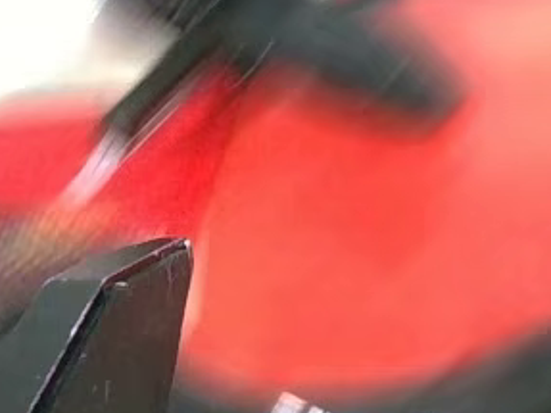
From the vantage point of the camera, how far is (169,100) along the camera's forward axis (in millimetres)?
236

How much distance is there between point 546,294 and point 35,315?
0.420 ft

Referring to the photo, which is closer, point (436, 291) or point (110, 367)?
point (110, 367)

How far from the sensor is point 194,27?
0.228m

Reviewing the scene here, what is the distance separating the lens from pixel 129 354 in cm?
8.3

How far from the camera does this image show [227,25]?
0.226m

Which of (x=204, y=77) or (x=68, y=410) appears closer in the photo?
(x=68, y=410)

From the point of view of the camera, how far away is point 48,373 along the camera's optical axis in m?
0.068

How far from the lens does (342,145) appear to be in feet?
0.709

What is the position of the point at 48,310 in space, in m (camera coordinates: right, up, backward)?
(-0.022, -0.010, -0.077)

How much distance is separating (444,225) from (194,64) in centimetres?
9.2

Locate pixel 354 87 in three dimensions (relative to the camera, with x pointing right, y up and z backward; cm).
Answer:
(2.2, 3.4, -21.4)

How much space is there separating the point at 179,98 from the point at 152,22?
2.4 cm

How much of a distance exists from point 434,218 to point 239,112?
7.3cm

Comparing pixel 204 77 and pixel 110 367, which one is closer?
pixel 110 367

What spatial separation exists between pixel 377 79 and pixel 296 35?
0.028 metres

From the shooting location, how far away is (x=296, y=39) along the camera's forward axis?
21.9cm

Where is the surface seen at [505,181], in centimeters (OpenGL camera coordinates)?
(5.9, 0.6, -19.0)

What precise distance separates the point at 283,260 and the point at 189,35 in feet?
0.243

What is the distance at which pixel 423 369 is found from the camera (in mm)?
177

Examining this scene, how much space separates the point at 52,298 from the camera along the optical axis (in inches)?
3.11
